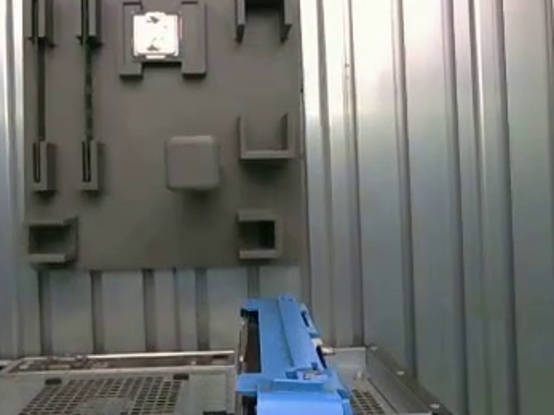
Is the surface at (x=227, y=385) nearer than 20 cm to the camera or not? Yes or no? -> no
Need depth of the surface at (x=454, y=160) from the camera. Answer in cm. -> 49.8 cm
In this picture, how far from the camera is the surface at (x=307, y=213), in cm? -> 48.8 cm
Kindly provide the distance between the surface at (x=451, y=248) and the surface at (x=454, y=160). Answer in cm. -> 6.8 cm
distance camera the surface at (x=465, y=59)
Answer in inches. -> 19.6 in
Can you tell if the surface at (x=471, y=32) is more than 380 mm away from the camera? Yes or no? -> yes
